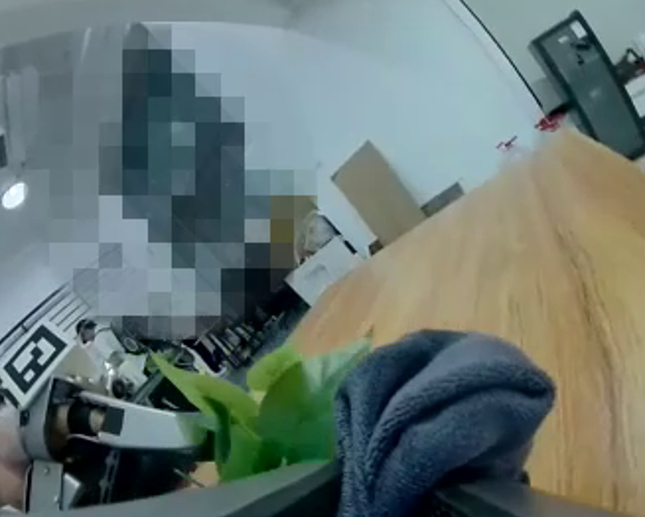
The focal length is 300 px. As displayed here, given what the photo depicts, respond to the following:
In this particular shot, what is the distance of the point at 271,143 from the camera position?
382.8cm

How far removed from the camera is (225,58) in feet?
11.54

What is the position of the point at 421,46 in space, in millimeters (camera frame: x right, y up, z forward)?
(826, 2037, 2496)

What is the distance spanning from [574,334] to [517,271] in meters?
0.15

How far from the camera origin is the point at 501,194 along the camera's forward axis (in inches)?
23.01

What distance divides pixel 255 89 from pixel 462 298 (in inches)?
155.93

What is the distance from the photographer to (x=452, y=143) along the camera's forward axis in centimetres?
274.5

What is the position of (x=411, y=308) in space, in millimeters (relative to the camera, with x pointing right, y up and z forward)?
(148, -83, 478)

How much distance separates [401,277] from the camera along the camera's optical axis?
655 mm

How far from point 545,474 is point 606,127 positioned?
2609 millimetres

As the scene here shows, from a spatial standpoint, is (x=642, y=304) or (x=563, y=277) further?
(x=563, y=277)

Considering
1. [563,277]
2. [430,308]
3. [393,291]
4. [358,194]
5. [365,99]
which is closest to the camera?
[563,277]

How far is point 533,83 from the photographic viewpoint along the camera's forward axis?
216.0 centimetres

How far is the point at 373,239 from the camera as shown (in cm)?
371.8

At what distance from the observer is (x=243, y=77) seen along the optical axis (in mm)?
3553

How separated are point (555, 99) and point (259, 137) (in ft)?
10.90

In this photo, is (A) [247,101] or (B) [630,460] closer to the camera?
(B) [630,460]

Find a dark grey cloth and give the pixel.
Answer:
[419,450]
